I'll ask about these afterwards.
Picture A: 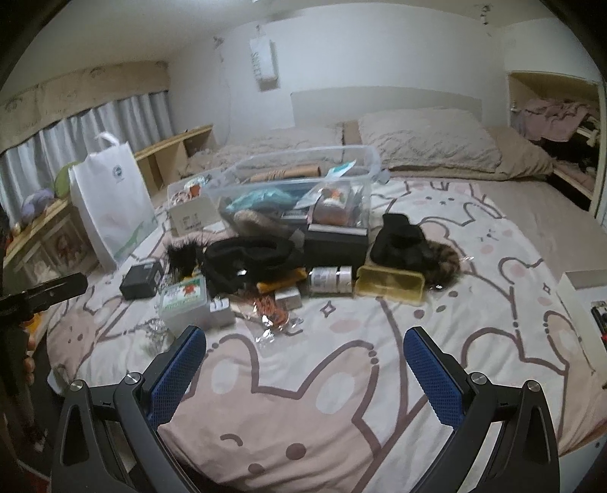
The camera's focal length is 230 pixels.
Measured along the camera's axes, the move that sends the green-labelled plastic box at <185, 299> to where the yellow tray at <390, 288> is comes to 14.5 in to the right, 0.7 in up and 1.4 in forward.
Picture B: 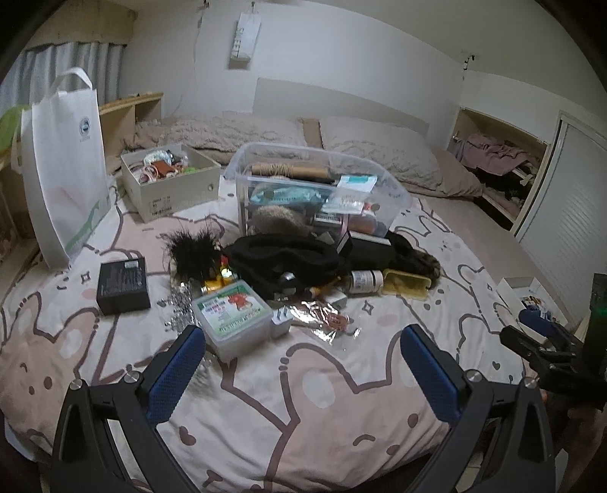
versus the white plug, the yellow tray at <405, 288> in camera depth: farther
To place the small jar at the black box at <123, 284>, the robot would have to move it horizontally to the left in the image.
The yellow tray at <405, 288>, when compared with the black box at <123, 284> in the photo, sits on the right.
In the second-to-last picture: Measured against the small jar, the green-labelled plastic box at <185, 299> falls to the left in the image.
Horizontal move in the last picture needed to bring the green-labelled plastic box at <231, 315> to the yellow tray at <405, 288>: right.
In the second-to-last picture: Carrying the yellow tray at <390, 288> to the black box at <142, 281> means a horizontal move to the left in the frame.
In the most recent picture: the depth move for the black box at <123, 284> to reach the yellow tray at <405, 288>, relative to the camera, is farther
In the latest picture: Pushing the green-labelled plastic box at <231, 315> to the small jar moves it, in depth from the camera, farther
